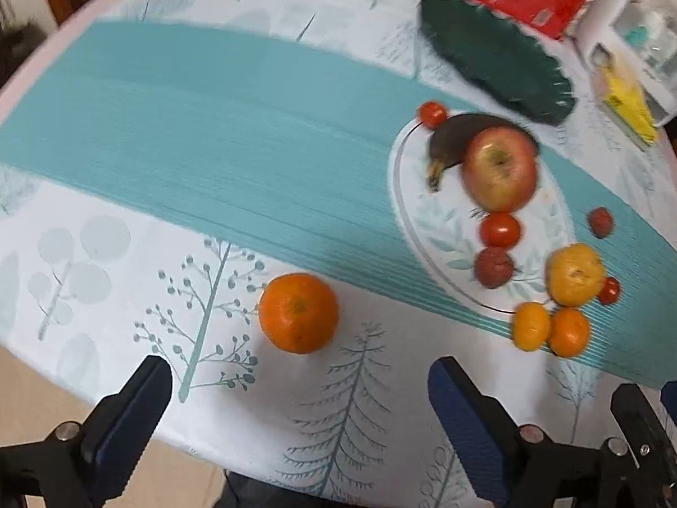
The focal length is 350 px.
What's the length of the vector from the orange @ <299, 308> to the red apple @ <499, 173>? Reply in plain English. Straight line: 6.8 inches.
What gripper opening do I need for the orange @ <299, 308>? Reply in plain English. I'd say 1.7 inches.
